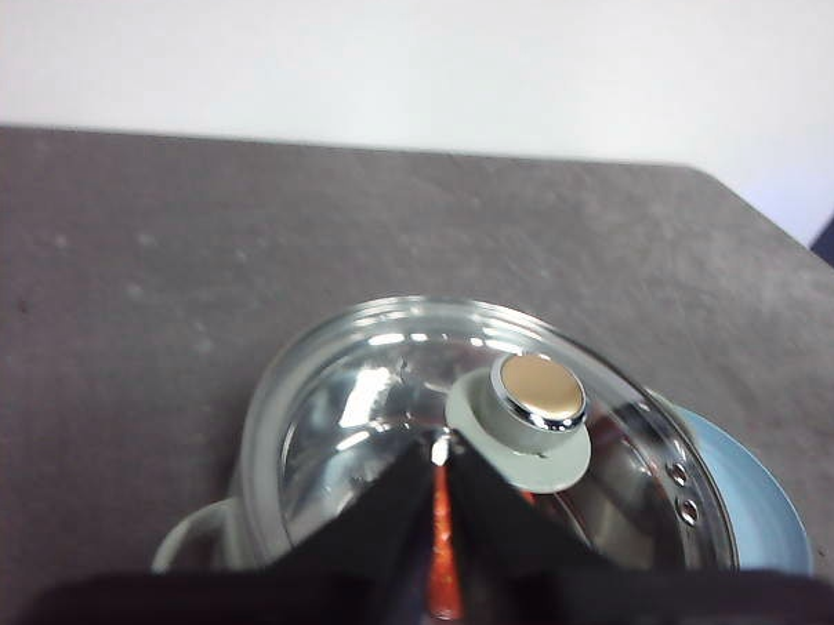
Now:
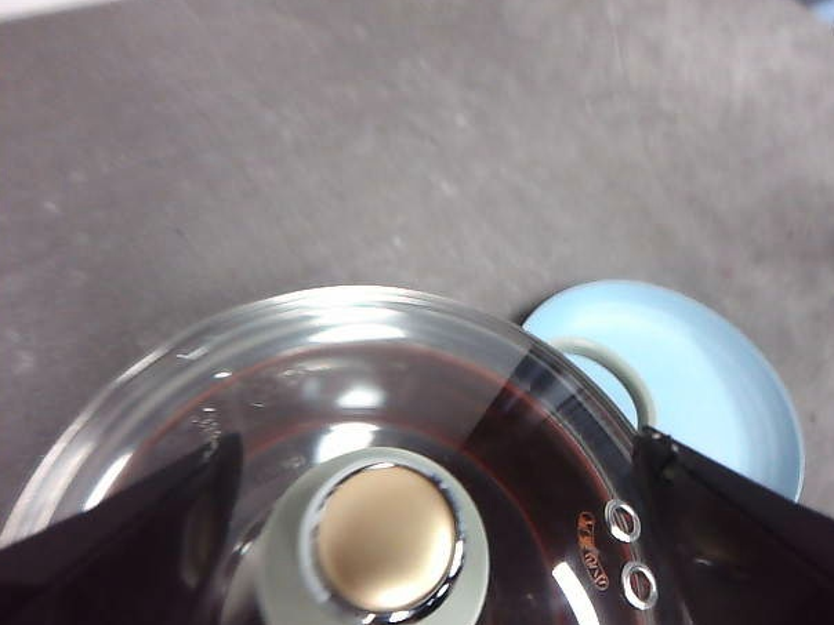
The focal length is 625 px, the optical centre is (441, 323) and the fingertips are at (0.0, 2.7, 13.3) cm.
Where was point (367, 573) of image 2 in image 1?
[532, 397]
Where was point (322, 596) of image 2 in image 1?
[505, 401]
